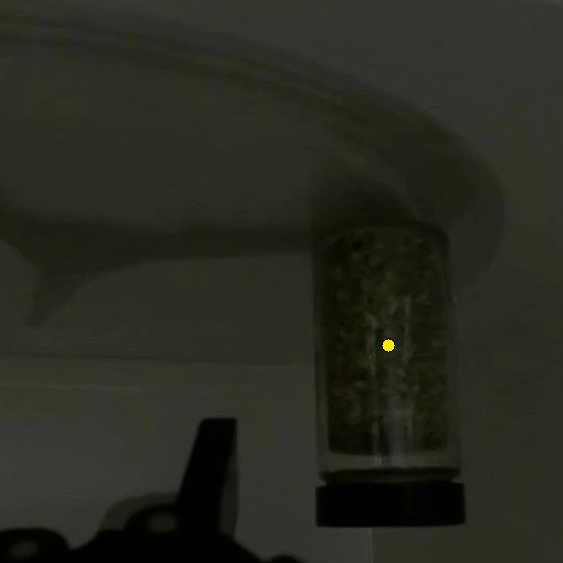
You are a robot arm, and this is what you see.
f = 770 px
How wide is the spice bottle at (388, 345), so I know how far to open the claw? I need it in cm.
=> 4.0 cm
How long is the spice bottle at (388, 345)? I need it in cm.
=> 8.4 cm
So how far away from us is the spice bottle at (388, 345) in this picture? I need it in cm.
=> 21.9 cm
